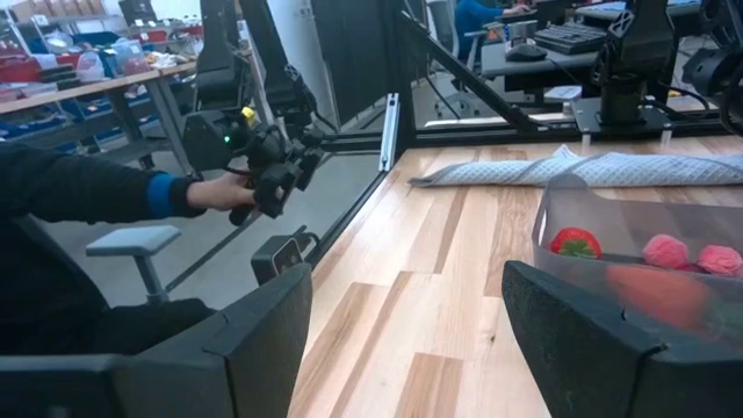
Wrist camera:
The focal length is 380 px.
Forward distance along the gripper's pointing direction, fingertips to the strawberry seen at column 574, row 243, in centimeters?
19.8 centimeters
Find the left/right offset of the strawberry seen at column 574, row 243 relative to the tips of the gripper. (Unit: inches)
Right by 6.4 inches
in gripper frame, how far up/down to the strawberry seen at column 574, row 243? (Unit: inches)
Down by 3.3 inches
